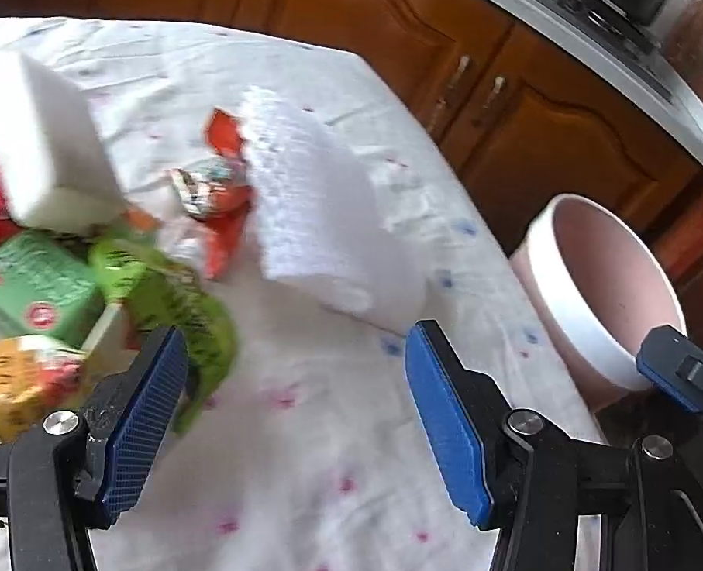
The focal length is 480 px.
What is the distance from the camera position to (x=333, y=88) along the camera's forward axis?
1.256ft

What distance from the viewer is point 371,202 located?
0.842ft

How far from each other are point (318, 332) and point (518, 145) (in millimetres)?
683

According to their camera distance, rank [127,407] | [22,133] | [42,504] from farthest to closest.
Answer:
[22,133], [127,407], [42,504]

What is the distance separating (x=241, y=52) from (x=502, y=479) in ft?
1.269

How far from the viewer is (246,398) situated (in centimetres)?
21.2

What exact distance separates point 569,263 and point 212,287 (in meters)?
0.401

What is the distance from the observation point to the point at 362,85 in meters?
0.407

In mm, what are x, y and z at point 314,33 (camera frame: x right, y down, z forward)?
(-58, -439, 756)

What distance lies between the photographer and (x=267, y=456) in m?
0.201

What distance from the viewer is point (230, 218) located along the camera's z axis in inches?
8.82

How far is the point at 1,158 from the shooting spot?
5.81 inches

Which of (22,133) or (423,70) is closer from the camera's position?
(22,133)

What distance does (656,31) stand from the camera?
97.6cm

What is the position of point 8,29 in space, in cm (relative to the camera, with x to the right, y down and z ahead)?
(-27.4, -19.8, 27.0)

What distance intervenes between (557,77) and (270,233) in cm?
68.9

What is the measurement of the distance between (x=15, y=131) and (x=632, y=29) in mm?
1051

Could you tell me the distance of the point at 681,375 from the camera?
6.03 inches

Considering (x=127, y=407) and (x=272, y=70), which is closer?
(x=127, y=407)

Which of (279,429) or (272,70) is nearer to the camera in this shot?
(279,429)

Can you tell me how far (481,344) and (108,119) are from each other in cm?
27.8

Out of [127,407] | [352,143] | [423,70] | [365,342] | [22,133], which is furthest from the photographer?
[423,70]

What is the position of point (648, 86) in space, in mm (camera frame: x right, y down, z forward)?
(526, -311, 658)
